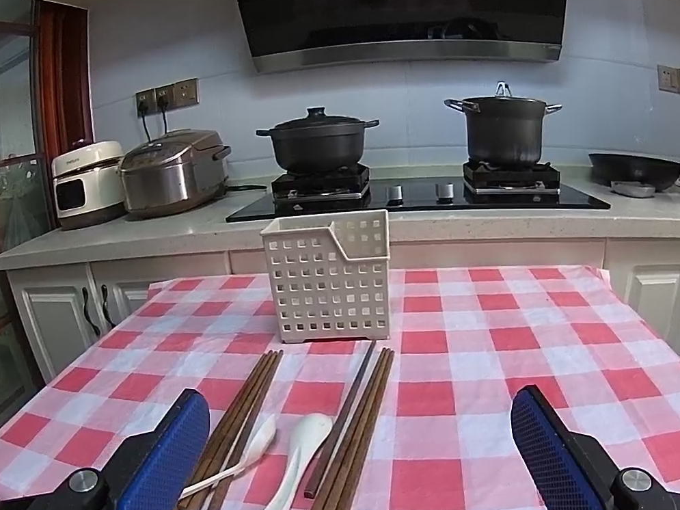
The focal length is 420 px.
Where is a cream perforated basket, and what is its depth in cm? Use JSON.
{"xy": [326, 261], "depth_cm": 48.7}
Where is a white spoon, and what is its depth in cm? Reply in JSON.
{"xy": [311, 431], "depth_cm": 35.1}
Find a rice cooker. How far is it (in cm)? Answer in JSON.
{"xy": [87, 171], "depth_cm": 99.5}
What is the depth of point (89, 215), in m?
1.031
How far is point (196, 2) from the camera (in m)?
1.112
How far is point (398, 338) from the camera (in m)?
0.525
